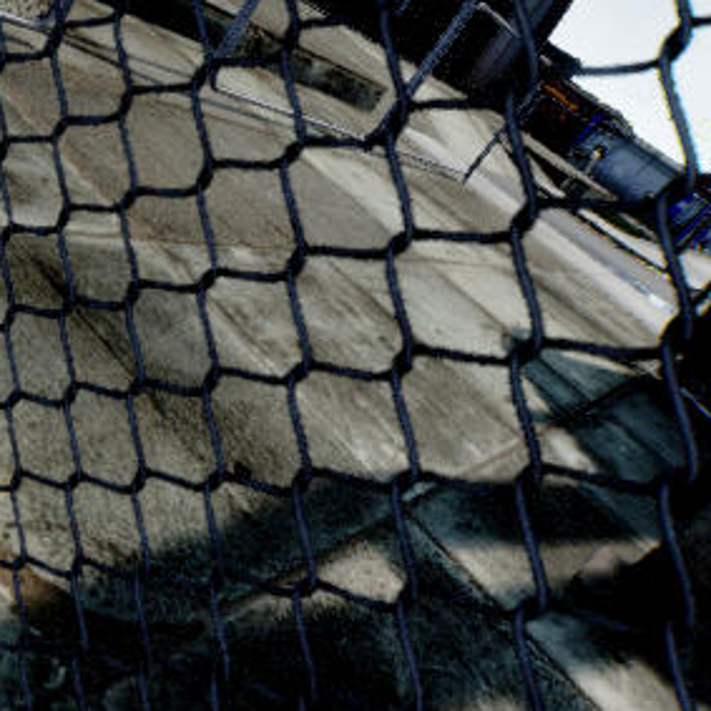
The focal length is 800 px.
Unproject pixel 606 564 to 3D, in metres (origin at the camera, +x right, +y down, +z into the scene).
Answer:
(1.20, 1.04, 4.41)

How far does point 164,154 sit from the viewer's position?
17.9 feet

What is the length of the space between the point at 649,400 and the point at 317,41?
27.9ft

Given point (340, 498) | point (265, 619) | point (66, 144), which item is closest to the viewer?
point (265, 619)

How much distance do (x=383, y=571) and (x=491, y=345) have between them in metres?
3.79

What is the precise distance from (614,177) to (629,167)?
79cm

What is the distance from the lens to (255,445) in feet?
10.5

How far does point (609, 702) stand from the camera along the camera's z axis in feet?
11.2

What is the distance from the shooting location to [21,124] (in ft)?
14.0

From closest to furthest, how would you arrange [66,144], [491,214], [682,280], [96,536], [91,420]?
[682,280], [96,536], [91,420], [66,144], [491,214]

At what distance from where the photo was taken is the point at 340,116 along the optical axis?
1193 cm

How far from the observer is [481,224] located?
11452 millimetres

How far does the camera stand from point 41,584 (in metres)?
1.98

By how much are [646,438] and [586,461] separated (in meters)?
1.76

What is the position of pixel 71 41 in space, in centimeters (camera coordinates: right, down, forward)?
(-238, -264, 634)

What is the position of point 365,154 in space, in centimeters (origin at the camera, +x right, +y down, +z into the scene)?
(5, -260, 1052)

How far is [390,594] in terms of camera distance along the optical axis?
118 inches

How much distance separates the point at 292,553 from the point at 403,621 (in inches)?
90.5

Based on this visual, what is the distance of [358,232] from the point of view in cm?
700

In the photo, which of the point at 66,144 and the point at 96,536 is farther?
the point at 66,144

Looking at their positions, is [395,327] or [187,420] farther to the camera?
[395,327]

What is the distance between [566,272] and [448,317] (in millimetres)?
6483

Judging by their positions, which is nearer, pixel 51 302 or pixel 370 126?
pixel 51 302
